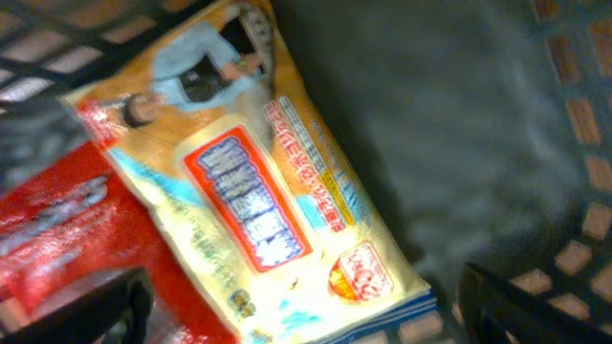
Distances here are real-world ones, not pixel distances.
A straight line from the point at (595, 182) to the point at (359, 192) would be 0.14 m long.
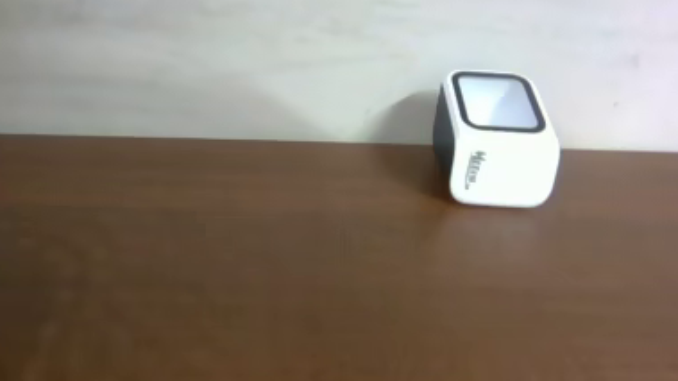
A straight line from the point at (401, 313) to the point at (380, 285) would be 0.03 m long.
